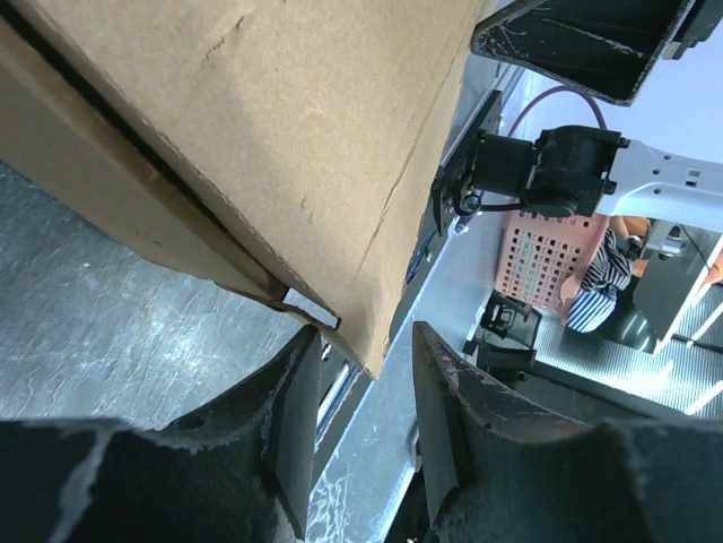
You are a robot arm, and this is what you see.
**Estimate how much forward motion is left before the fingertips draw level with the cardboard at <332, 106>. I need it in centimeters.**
1.8 cm.

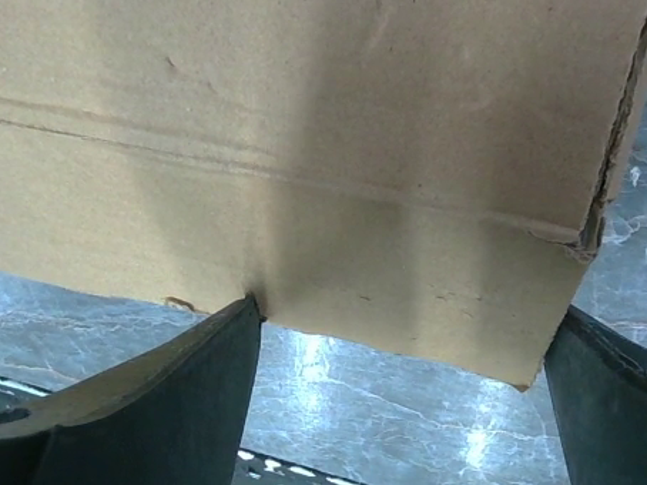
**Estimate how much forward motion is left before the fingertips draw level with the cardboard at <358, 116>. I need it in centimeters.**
0.8 cm.

